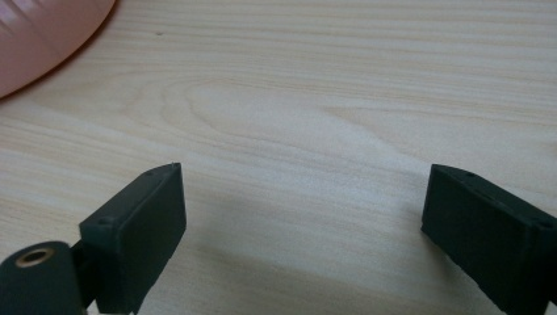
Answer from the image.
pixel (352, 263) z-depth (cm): 9.7
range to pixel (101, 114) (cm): 14.3
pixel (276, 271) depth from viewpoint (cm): 9.9
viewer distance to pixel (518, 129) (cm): 11.5
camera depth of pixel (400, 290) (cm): 9.2
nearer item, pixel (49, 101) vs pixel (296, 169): pixel (296, 169)
